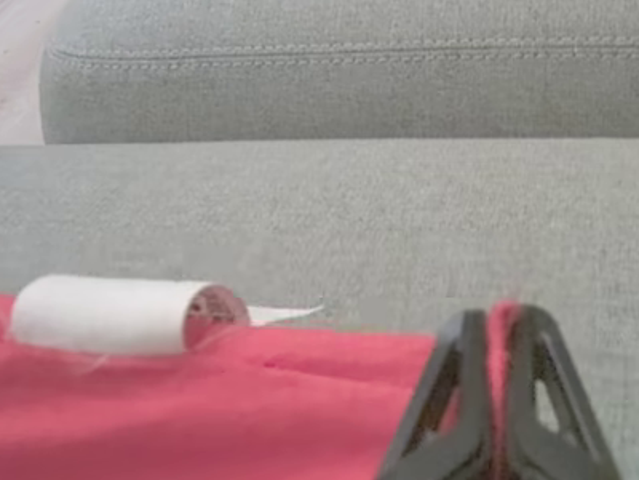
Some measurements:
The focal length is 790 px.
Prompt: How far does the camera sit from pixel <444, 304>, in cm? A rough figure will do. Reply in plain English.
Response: From the lens, pixel <444, 304> is about 21 cm away.

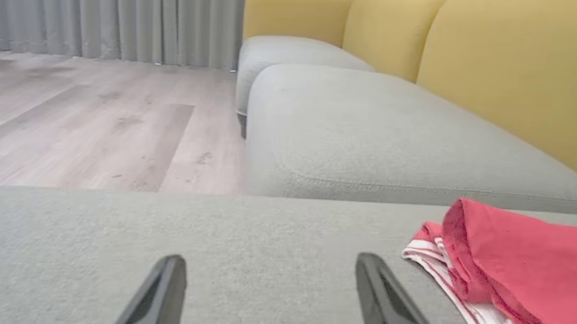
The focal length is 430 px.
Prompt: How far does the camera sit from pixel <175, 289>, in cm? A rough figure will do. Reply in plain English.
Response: From the lens, pixel <175, 289> is about 9 cm away.

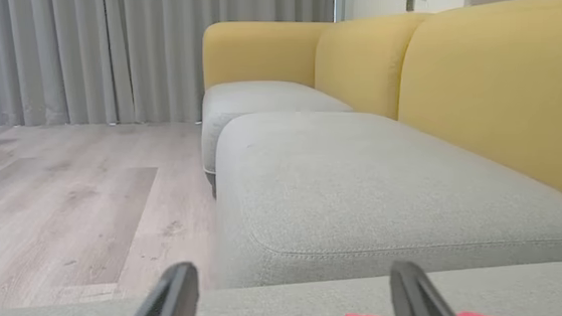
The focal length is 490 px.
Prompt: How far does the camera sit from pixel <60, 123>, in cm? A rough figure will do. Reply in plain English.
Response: From the lens, pixel <60, 123> is about 347 cm away.

